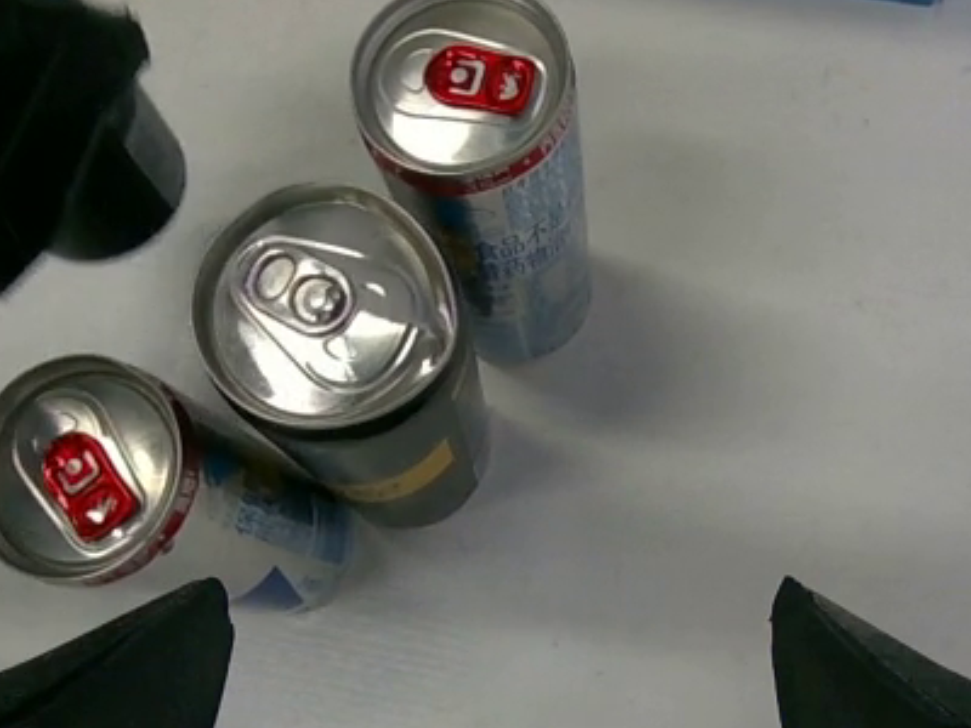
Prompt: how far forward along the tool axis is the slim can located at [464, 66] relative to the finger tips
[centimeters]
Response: 13.2 centimeters more.

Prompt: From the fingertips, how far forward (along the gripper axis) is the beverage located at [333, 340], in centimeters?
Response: Still 6.6 centimeters.

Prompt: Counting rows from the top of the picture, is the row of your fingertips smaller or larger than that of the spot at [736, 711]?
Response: The row number is smaller for the fingertips.

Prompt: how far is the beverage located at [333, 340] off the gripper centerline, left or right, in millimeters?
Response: Approximately 35 millimeters left.

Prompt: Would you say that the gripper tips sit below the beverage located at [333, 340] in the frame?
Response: Yes.

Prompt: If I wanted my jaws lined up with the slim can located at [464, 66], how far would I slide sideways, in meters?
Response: About 0.011 meters left.

